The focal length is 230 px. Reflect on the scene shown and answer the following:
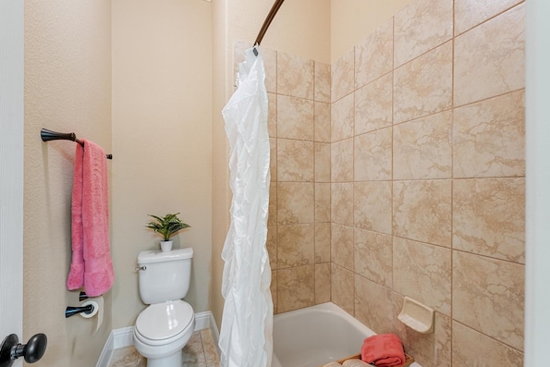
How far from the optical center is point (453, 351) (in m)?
0.97

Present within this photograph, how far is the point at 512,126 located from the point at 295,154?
1.07 metres

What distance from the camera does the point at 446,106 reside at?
3.24 feet

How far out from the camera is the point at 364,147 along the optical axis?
4.64 feet

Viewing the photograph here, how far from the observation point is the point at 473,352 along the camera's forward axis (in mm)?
900

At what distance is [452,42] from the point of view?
96 centimetres

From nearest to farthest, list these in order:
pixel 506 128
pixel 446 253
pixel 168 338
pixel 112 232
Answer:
pixel 506 128 → pixel 446 253 → pixel 168 338 → pixel 112 232

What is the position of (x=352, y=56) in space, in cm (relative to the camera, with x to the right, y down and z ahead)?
(52, -84, 151)

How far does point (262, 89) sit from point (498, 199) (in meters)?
1.01

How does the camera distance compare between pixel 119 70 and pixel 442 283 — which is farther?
pixel 119 70

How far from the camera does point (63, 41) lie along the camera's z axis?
1024 mm

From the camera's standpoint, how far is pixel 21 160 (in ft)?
1.79

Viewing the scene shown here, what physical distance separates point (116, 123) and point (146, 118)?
0.21 metres

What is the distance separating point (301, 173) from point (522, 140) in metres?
1.08

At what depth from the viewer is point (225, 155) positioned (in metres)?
1.53

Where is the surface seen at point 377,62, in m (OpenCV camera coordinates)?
(0.60, -0.70, 1.32)

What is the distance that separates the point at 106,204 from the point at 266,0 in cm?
163

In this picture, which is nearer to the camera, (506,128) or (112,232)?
(506,128)

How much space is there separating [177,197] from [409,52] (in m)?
1.87

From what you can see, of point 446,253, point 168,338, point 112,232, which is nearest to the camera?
point 446,253

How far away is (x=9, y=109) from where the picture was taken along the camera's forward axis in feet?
1.64

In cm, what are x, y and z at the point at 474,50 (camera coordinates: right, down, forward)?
(80, -53, 89)

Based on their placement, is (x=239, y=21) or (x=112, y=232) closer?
(x=239, y=21)
